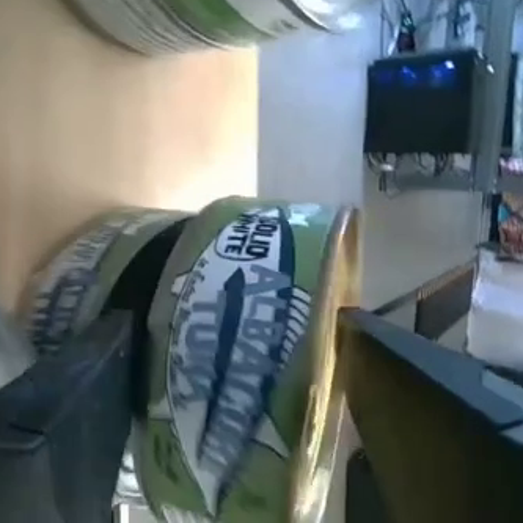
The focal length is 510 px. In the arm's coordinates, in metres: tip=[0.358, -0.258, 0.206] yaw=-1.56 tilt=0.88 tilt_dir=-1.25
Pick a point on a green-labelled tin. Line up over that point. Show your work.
Green-labelled tin: at (234, 368)
Spot straight below the gripper: (66, 284)
Gap right in the image ~ -0.018 m (measured in the arm's xy plane; from this camera angle, the point appears right of the landing spot)
Gap up in the image ~ -0.002 m
Image right, in the arm's axes = (cos(yaw), sin(yaw)) = (cos(-1.56), sin(-1.56)) = (0.011, -1.000)
Image up, in the arm's axes = (-sin(yaw), cos(yaw)) = (1.000, 0.011)
Move = gap right * image right + gap up * image up = -0.018 * (0.011, -1.000) + (-0.002) * (1.000, 0.011) = (-0.002, 0.018) m
Target = tip + move = (0.358, -0.258) + (-0.002, 0.018) = (0.356, -0.240) m
Distance to move = sqrt((-0.002)**2 + 0.018**2) = 0.018 m
Already lined up (within 0.02 m)? 0.018 < 0.02, so yes
